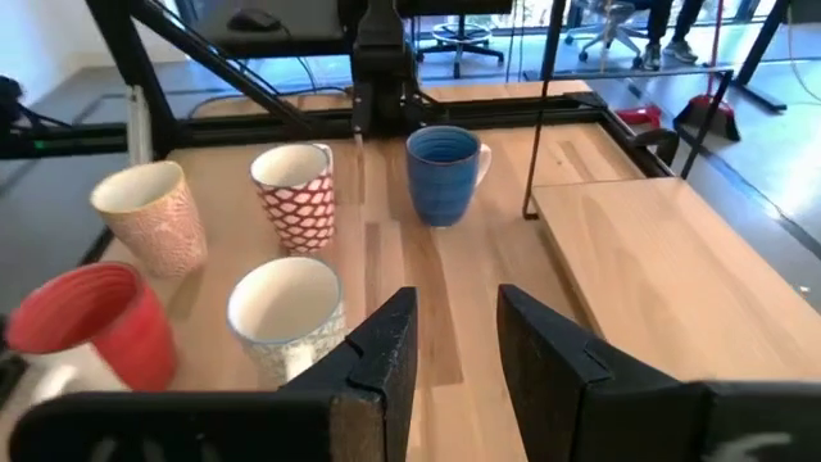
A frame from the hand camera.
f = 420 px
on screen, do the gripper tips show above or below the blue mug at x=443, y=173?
The gripper tips appear below the blue mug at x=443, y=173 in the photo.
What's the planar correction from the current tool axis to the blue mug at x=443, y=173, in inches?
It's 0.6 inches to the right and 1.8 inches down in the gripper's frame.
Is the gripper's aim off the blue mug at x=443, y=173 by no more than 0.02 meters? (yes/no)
no
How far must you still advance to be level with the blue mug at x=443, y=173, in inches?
The blue mug at x=443, y=173: 13.9 inches.
